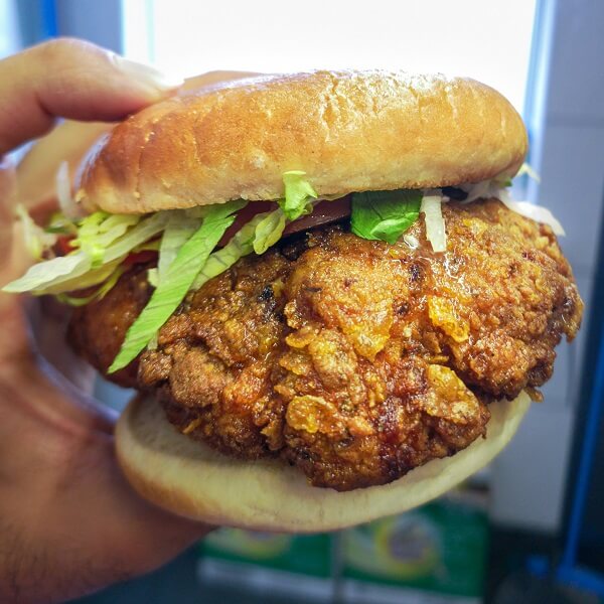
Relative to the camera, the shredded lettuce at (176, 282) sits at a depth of 22.3 cm.
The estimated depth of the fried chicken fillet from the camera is 20.2 cm.
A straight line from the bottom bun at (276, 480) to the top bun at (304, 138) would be 8.5 cm long.
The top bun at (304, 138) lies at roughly 20.1 cm from the camera.
